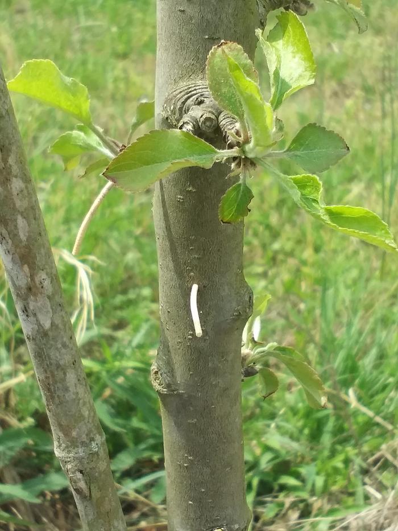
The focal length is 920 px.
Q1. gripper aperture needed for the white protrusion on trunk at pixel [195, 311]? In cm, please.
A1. Around 0.3 centimeters across.

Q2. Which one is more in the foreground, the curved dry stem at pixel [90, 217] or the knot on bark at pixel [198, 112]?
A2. The knot on bark, by the look of it.

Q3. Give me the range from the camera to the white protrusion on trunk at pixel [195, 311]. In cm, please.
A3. I'd estimate 37.6 centimeters.

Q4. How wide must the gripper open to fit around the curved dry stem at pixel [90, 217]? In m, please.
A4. I'd put it at 0.003 meters.

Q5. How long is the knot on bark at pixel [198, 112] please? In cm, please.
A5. Estimated 2.9 centimeters.

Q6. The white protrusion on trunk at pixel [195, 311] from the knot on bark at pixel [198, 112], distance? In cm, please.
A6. I'd say 8.2 centimeters.

